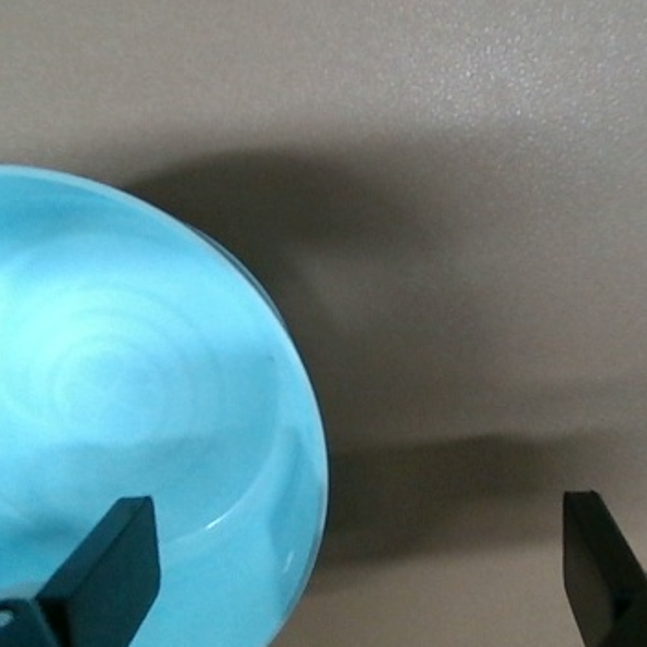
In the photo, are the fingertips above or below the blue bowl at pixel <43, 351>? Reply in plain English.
The fingertips appear below the blue bowl at pixel <43, 351> in the photo.
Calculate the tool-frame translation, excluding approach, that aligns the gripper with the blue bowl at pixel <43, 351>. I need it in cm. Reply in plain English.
In the gripper's own frame, pointing the fingers straight at the blue bowl at pixel <43, 351> calls for a shift of 8.4 centimetres to the left and 3.4 centimetres up.
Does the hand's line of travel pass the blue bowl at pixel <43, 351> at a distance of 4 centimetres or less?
no
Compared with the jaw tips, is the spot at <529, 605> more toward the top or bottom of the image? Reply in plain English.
The spot at <529, 605> is nearer the bottom of the image than the jaw tips.
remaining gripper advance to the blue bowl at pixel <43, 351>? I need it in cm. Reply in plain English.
The approach depth from the fingertips to the blue bowl at pixel <43, 351> is about 2.6 centimetres.
